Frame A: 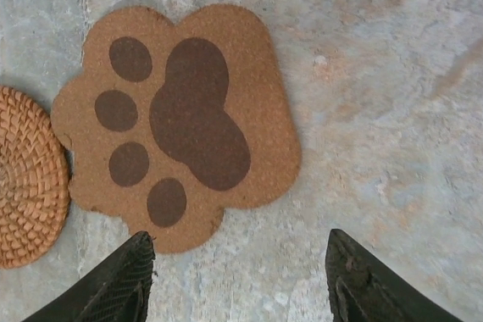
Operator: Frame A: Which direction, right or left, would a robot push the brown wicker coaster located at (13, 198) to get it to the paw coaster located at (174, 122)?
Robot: Right.
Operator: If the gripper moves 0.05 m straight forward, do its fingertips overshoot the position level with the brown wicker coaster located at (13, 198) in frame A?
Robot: No.
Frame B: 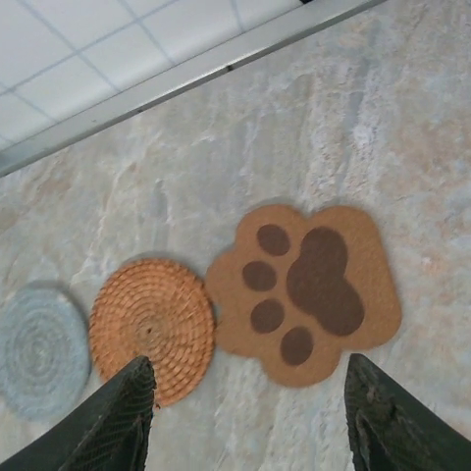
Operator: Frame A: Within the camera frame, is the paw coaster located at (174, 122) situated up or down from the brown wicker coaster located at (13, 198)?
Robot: Up.
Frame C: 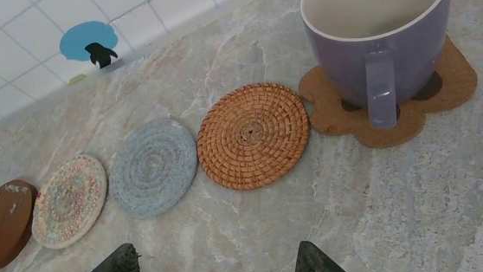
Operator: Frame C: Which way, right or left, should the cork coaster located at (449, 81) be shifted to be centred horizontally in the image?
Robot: Left.
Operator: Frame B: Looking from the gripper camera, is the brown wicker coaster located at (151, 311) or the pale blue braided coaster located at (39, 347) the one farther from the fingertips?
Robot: The pale blue braided coaster.
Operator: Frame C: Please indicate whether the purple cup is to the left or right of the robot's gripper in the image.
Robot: Right.
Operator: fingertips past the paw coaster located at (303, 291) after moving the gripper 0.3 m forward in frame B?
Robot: Yes.
